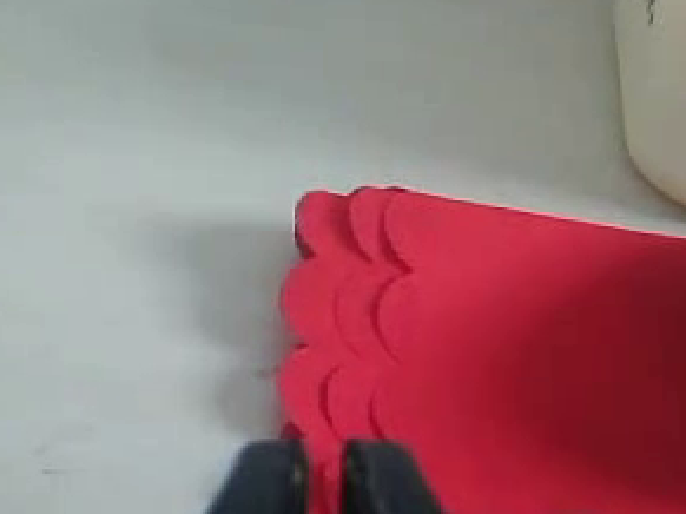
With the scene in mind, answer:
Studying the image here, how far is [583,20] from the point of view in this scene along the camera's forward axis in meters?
0.633

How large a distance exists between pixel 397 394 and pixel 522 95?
0.231 meters

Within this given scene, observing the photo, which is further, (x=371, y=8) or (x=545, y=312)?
(x=371, y=8)

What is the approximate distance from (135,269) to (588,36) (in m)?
0.315

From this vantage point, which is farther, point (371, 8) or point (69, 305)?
point (371, 8)

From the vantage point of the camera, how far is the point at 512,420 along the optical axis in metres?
0.369

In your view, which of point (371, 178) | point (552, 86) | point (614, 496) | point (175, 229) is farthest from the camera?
point (552, 86)

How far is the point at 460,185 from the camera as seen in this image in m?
0.485

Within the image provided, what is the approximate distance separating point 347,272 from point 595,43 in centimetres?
27.6

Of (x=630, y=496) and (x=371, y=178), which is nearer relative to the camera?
(x=630, y=496)

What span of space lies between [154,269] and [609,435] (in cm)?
16.5

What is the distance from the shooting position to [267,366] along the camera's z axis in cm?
38.2

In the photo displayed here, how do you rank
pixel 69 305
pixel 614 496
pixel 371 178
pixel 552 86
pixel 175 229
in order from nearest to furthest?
pixel 614 496, pixel 69 305, pixel 175 229, pixel 371 178, pixel 552 86

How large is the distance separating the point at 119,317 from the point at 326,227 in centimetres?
7.8

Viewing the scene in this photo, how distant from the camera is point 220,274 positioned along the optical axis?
0.416m

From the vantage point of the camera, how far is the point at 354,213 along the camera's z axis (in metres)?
0.409

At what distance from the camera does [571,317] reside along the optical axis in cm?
40.5

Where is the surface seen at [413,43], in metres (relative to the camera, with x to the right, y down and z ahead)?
(0.036, -0.108, 0.581)

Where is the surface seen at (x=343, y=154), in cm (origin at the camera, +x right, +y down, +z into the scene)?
(0.0, -4.4, 49.1)

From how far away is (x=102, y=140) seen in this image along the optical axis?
0.472m

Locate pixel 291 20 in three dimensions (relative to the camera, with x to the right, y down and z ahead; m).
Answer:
(-0.026, -0.120, 0.583)

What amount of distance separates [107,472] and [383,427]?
0.084 metres

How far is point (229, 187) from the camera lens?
459 mm
